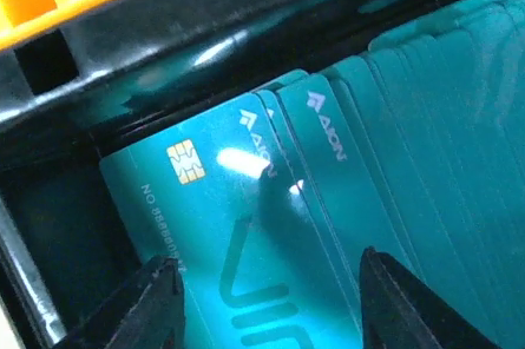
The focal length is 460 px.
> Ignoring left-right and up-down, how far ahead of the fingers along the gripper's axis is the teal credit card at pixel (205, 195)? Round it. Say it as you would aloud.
Three centimetres.
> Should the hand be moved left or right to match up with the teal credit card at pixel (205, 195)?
Left.
